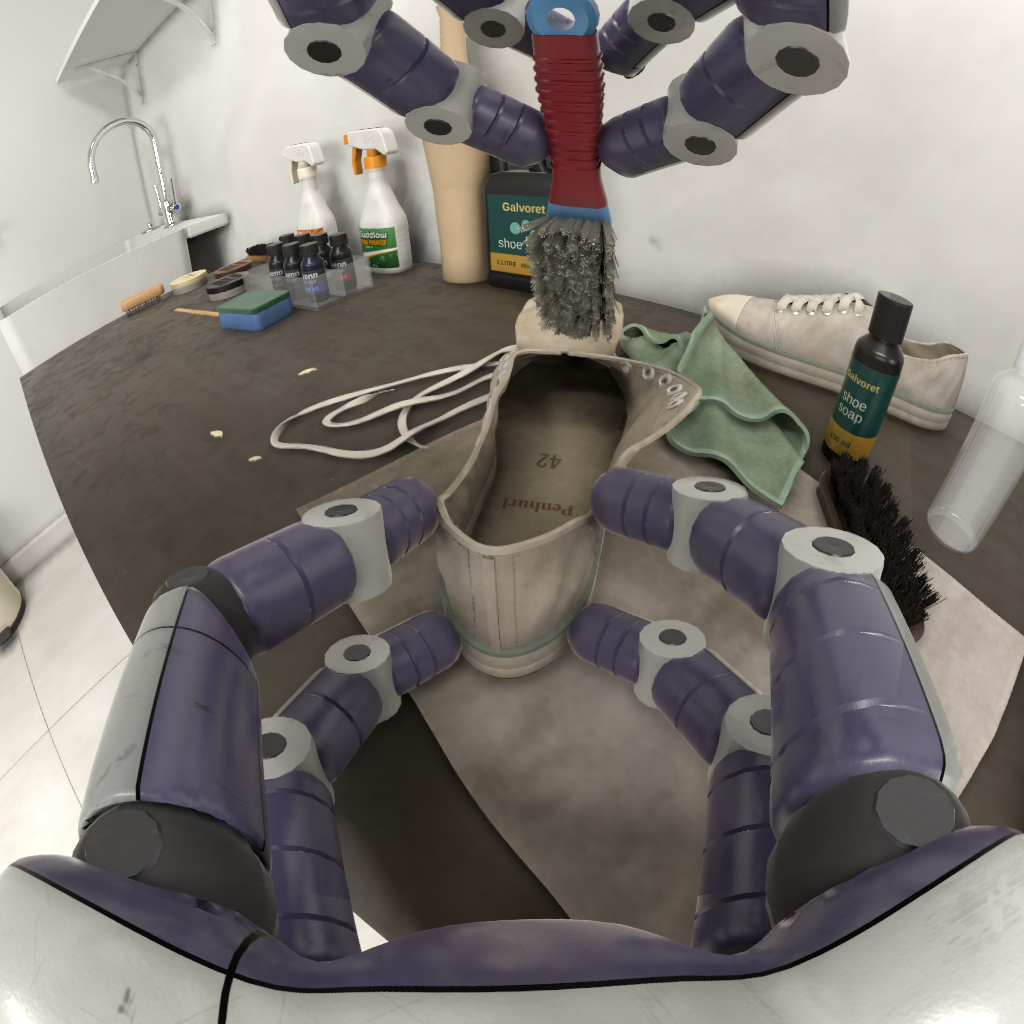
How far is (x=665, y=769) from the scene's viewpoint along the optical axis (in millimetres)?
178

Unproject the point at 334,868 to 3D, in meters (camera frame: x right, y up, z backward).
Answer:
(-0.044, -0.089, -0.100)

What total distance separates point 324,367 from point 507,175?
0.31m

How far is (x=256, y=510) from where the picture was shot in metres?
0.30

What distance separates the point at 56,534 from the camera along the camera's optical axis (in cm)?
131.3

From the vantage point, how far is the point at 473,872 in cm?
15.4

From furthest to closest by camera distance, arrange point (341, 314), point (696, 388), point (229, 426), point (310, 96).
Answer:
point (310, 96) → point (341, 314) → point (229, 426) → point (696, 388)

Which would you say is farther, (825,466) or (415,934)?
(825,466)

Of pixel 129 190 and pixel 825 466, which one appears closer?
pixel 825 466

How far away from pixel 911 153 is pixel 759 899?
558 millimetres

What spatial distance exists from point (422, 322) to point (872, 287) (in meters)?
0.48

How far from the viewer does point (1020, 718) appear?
16.0cm

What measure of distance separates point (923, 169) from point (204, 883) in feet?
1.97

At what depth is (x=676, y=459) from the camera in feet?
1.06

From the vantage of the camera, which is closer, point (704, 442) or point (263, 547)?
point (263, 547)

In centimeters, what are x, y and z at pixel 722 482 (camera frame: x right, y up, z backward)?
(7.1, 1.0, -16.2)

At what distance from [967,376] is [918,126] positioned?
256mm

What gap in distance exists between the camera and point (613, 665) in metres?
0.19

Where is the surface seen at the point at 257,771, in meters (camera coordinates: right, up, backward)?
(-0.042, -0.043, -0.069)

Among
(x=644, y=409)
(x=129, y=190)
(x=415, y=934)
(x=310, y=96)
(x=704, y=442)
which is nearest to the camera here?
(x=415, y=934)

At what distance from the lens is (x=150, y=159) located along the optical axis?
1.01 metres

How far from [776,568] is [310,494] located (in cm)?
28.1

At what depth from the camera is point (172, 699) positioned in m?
0.07
